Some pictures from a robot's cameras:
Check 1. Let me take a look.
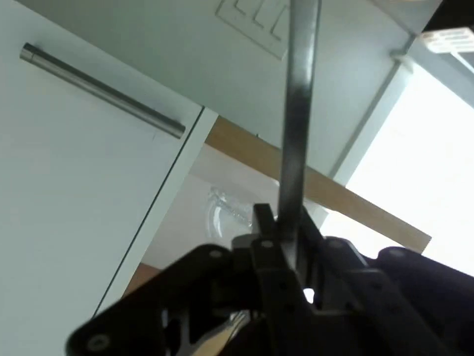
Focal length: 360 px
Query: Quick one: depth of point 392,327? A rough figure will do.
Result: Roughly 80 mm
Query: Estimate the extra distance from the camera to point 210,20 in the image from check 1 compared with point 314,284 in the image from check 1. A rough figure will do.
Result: Roughly 576 mm
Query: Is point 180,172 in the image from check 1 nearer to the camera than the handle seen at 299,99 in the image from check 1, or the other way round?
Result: The handle seen at 299,99 in the image from check 1
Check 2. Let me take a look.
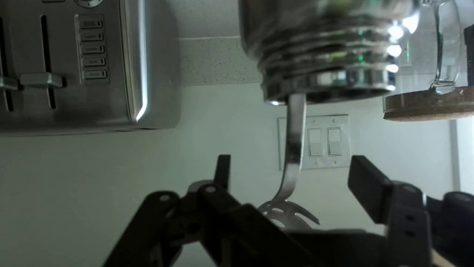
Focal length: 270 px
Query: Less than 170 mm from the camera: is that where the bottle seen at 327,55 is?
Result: Yes
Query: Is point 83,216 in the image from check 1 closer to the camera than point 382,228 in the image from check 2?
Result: Yes
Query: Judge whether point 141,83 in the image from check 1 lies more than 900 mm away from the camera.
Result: No
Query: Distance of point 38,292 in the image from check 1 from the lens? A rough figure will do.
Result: Roughly 412 mm
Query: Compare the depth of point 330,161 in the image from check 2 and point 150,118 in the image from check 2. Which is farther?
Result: Point 330,161 in the image from check 2
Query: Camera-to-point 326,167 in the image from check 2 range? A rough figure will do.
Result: Roughly 626 mm
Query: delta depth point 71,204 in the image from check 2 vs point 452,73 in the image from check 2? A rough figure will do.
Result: Roughly 301 mm
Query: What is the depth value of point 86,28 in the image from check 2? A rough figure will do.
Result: Roughly 287 mm
